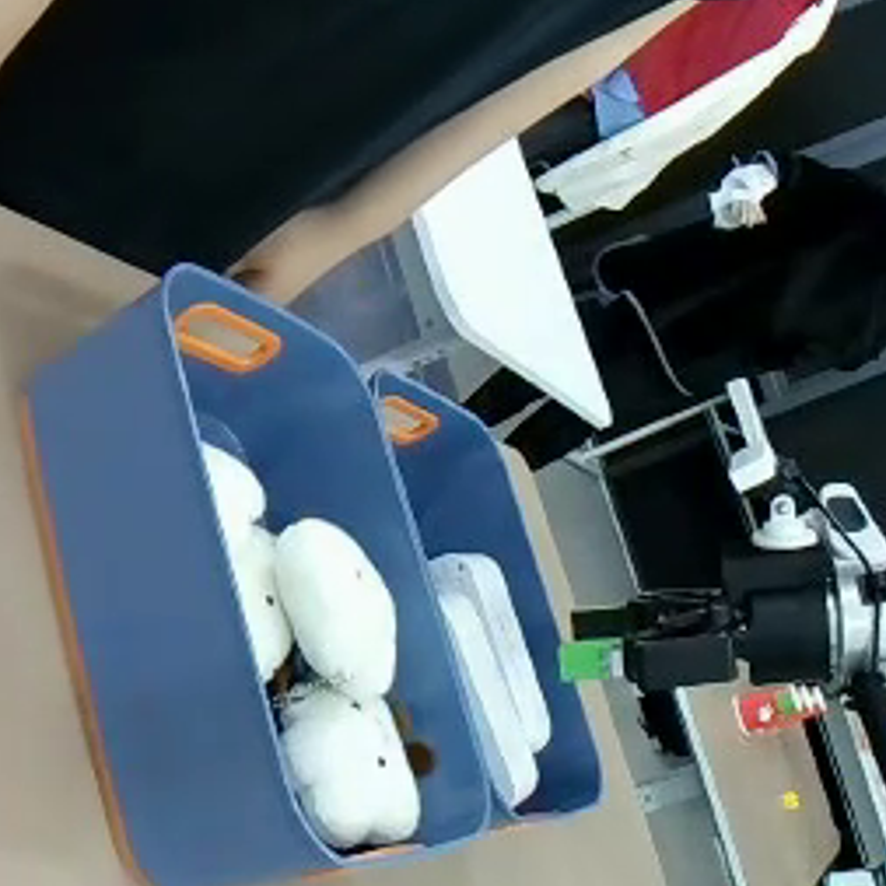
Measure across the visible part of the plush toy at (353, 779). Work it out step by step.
True size ≈ 8.4 cm
Endpoints: (321, 683), (374, 842)
Apparent size = √((374 − 321)² + (842 − 683)²) = 168 px
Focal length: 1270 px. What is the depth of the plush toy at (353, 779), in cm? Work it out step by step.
Depth = focal length × true size / apparent size = 1270 × 8.4 / 168 = 63.5 cm
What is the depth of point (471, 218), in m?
1.447
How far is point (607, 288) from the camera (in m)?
3.378
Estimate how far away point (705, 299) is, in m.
3.231
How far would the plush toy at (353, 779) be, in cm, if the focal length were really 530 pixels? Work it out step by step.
Depth = focal length × true size / apparent size = 530 × 8.4 / 168 = 26.5 cm
